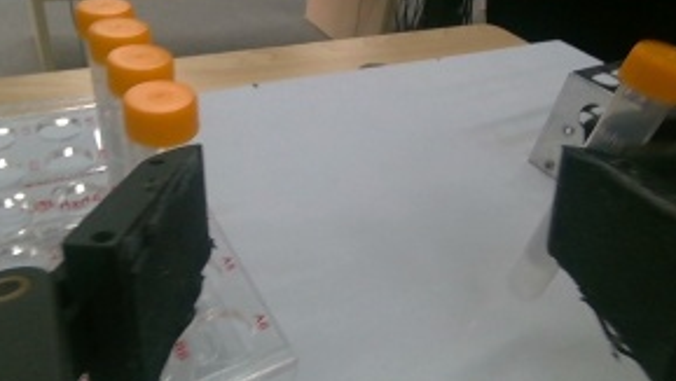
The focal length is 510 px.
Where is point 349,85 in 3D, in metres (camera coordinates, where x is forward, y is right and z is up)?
(0.425, 0.010, 0.089)

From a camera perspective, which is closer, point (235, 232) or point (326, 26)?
point (235, 232)

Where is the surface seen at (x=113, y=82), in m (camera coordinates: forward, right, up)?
(0.153, -0.069, 0.033)

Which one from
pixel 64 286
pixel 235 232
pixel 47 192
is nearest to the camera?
pixel 64 286

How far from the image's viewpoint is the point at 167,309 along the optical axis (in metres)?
0.080

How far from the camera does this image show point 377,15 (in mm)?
1863

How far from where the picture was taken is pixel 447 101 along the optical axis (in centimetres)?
43.1

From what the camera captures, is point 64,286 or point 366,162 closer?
point 64,286

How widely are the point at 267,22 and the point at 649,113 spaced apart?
7.365 ft

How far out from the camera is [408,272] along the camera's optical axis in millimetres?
272

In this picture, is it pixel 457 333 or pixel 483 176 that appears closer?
pixel 457 333

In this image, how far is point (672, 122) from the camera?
0.166 metres

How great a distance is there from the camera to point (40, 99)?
0.374m

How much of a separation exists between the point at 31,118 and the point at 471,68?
15.65 inches

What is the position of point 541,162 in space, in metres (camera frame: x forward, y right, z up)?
(0.370, 0.147, 0.021)

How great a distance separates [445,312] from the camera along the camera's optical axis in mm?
256

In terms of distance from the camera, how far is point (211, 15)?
2201 millimetres

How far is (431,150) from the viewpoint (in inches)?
14.51

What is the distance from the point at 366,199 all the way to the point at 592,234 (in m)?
0.223

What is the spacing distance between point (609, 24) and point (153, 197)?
128.9cm

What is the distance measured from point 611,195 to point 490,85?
1.345 ft

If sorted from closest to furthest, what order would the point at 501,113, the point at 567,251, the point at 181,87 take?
the point at 567,251 < the point at 181,87 < the point at 501,113

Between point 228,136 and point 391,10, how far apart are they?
163.7 centimetres
